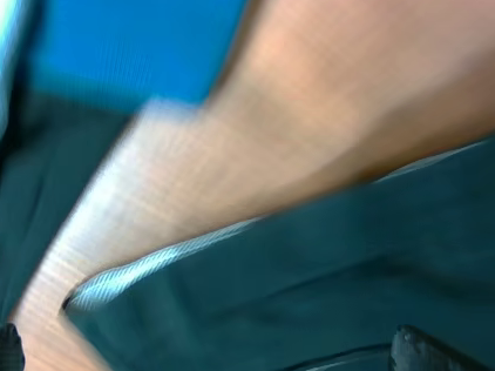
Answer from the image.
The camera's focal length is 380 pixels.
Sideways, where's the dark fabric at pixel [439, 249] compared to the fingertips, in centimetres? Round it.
right by 10 centimetres
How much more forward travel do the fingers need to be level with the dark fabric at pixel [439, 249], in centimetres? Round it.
7 centimetres
